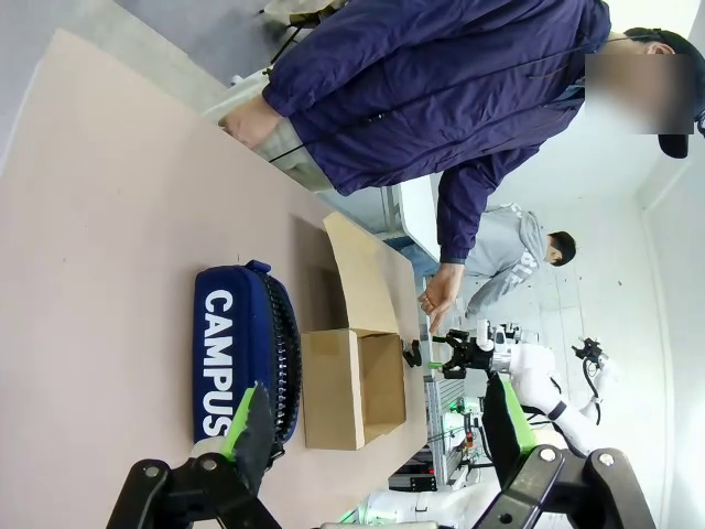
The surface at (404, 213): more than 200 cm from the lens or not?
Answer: Nope.
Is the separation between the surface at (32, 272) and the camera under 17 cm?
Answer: Nope.
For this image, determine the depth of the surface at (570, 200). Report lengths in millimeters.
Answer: 3303 mm.
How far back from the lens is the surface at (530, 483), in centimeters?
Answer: 7.7 cm.
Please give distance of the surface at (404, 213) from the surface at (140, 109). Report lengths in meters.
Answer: 1.066 m.
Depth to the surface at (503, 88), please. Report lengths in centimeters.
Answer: 60.5 cm.
